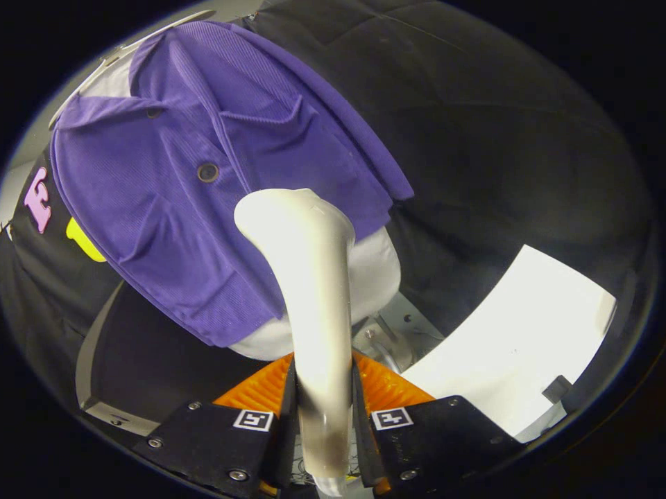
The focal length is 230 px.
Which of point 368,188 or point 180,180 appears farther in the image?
point 368,188

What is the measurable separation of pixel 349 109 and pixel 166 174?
0.651ft

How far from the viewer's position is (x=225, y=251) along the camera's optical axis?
202 millimetres

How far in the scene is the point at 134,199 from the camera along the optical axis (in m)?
0.158

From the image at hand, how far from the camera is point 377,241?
0.277 metres

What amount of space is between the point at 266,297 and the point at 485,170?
68.5 centimetres

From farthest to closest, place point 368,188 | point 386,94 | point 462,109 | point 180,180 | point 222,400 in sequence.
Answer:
point 386,94
point 462,109
point 368,188
point 180,180
point 222,400

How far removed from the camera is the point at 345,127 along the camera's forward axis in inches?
8.37

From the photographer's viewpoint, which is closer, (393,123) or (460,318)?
(393,123)

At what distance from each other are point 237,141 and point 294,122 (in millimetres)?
59

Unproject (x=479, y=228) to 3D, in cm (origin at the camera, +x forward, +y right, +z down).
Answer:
(68.0, 51.8, -9.1)

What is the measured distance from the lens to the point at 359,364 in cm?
11.5

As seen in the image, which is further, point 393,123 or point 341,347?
point 393,123

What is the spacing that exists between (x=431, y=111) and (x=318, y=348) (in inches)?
27.83

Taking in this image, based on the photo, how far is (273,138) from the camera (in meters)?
0.188

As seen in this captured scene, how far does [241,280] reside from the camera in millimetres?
220

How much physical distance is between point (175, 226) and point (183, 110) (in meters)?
0.134

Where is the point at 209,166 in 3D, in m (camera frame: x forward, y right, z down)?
(0.175, -0.113, -0.090)

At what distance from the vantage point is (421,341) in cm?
87.5

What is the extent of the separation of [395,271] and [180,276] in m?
0.277

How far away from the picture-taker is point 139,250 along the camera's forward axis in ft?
0.574

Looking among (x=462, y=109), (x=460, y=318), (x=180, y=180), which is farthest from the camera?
(x=460, y=318)

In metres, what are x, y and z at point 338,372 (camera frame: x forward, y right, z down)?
(0.103, 0.004, 0.074)
